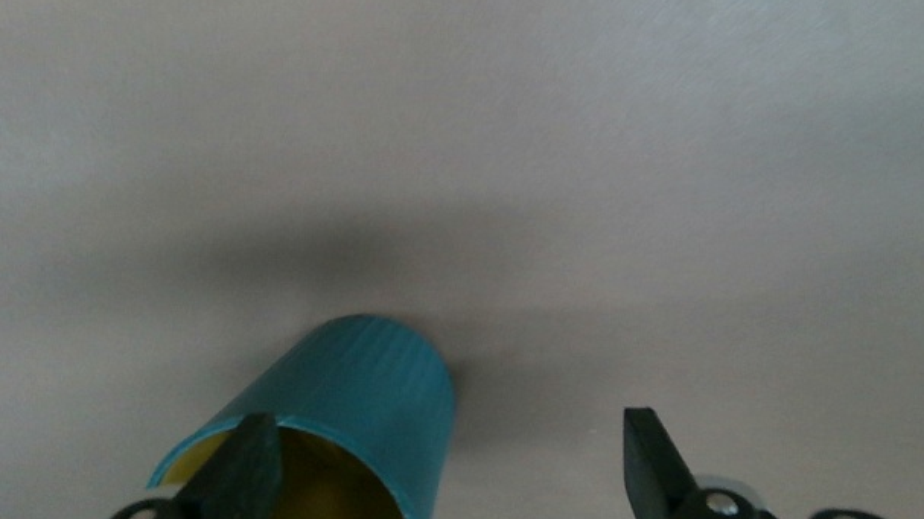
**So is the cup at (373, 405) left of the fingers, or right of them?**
left

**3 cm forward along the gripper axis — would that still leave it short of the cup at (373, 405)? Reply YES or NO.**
NO

